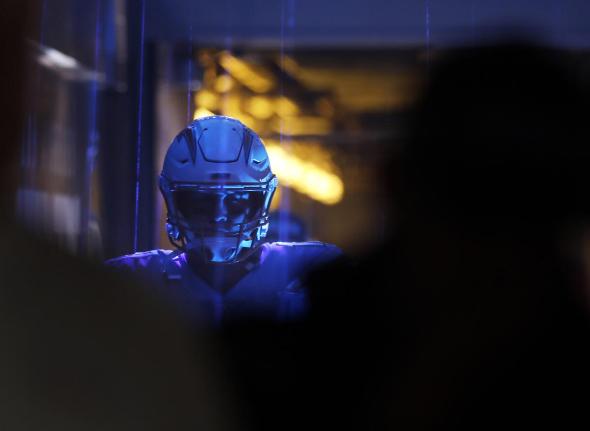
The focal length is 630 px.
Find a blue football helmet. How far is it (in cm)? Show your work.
Location: (217, 190)
Edge pixels: (216, 115), (219, 262)
Size in pixels = sqrt((219 - 216)^2 + (262 - 115)^2) = 147 px
True size: about 31.5 cm
Distance from the camera = focal length * true size / size in pixels = 630 * 31.5 / 147 = 135.0 cm
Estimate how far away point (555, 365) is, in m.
1.150
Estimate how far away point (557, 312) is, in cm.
116.0
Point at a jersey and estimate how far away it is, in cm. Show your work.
Location: (247, 294)
Edge pixels: (106, 264), (340, 254)
Size in pixels = sqrt((340 - 106)^2 + (264 - 254)^2) = 234 px
True size: about 50.3 cm
Distance from the camera = focal length * true size / size in pixels = 630 * 50.3 / 234 = 135.4 cm
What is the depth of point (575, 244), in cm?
116.3
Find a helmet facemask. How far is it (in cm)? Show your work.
Location: (218, 218)
Edge pixels: (167, 218), (267, 219)
Size in pixels = sqrt((267 - 167)^2 + (219 - 218)^2) = 100 px
True size: about 21.5 cm
Distance from the camera = focal length * true size / size in pixels = 630 * 21.5 / 100 = 135.4 cm
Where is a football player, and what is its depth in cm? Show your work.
Location: (226, 230)
Edge pixels: (194, 121), (250, 318)
Size in pixels = sqrt((250 - 194)^2 + (318 - 121)^2) = 205 px
True size: about 44.0 cm
Distance from the camera = focal length * true size / size in pixels = 630 * 44.0 / 205 = 135.2 cm
